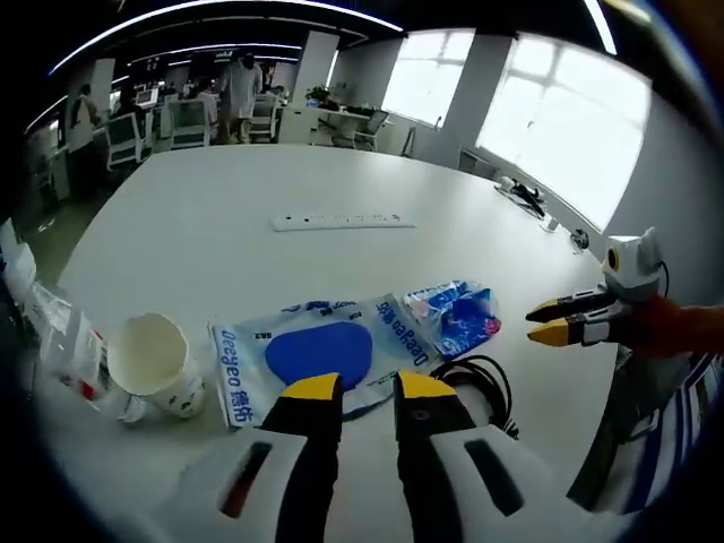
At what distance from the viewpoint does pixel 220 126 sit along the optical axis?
1709mm

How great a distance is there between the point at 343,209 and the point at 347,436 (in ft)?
1.32

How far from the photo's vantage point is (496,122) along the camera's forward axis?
2087 mm

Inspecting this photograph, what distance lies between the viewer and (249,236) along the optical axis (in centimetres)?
33.5

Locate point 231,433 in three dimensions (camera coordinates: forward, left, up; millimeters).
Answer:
(141, 116, -138)

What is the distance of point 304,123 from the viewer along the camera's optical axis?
2.56 meters

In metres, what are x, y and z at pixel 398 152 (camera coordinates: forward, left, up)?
(3.135, -0.429, 1.700)

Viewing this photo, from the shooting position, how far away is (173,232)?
0.29 meters

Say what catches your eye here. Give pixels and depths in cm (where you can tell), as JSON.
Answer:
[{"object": "white power strip", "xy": [343, 221], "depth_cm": 43.7}, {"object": "smaller blue printed pouch", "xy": [458, 317], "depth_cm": 30.7}, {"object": "paper cup", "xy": [153, 360]}]

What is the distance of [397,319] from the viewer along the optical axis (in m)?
0.26

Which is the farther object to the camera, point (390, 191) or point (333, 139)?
point (333, 139)

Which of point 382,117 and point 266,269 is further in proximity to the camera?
point 382,117

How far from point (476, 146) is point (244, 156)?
269.6 cm

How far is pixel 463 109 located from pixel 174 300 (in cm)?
332.6

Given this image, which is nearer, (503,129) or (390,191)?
(390,191)

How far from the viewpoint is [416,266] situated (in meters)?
0.39

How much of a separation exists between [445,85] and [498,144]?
136.4 cm

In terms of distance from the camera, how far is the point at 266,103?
2.08 metres
